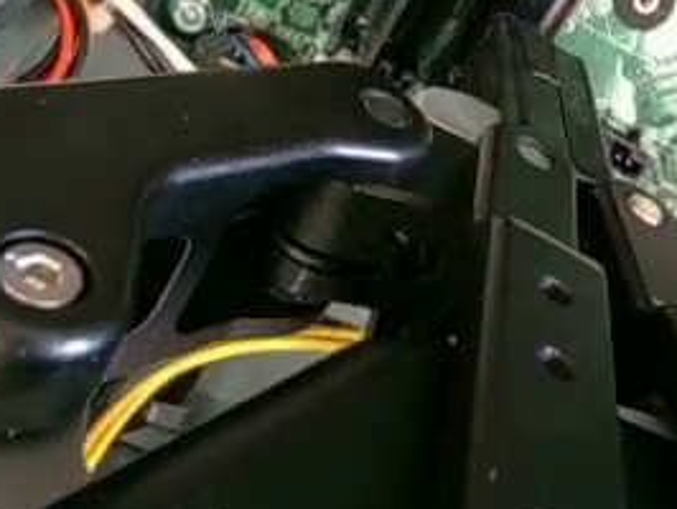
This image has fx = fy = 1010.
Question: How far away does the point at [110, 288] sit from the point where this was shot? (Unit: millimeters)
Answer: It's 78 millimeters away.

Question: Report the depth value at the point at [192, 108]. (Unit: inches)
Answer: Looks like 4.0 inches.

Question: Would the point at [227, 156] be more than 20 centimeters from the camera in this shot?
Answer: No.

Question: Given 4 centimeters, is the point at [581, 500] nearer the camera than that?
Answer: No.

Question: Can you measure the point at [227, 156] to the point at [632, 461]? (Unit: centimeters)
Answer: About 4.7 centimeters apart.

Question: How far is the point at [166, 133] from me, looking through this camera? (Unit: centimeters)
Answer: Close to 9.7 centimeters.

